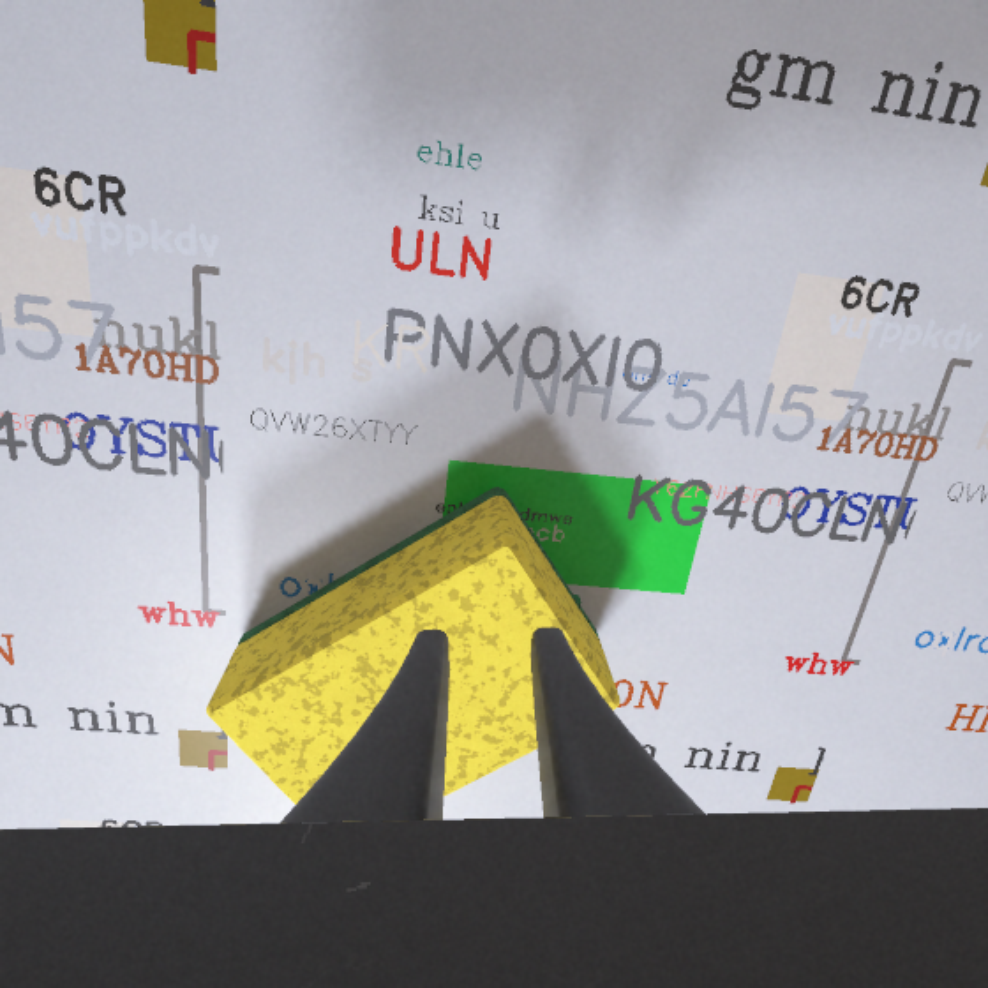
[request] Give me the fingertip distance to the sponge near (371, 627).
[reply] 7.8 centimetres in a straight line.
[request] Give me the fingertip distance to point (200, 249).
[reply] 14.0 centimetres in a straight line.
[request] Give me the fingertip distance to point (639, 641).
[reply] 13.6 centimetres in a straight line.
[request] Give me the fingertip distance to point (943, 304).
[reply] 17.8 centimetres in a straight line.
